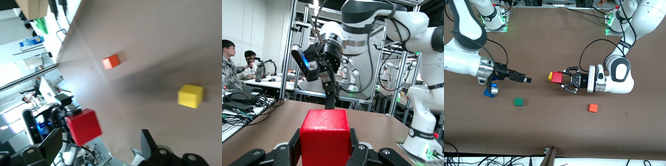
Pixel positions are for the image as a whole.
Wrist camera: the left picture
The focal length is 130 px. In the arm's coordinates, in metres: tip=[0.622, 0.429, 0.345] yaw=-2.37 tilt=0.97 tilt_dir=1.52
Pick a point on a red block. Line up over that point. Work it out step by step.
Red block: at (83, 126)
Going straight down, the gripper lands at: (203, 46)
Gap right in the picture ~ -0.090 m
Gap up in the picture ~ -0.109 m
Picture right, in the arm's axes = (cos(yaw), sin(yaw)) = (cos(-2.37), sin(-2.37)) = (-0.717, -0.697)
Picture up, in the arm's axes = (-sin(yaw), cos(yaw)) = (0.697, -0.717)
Move = gap right * picture right + gap up * picture up = -0.090 * (-0.717, -0.697) + (-0.109) * (0.697, -0.717) = (-0.011, 0.141) m
New position = tip + move = (0.622, 0.429) + (-0.011, 0.141) = (0.611, 0.570) m
Length of the move = sqrt((-0.011)**2 + 0.141**2) = 0.141 m
Lined up before moving (within 0.02 m)? 0.141 >= 0.02, so no
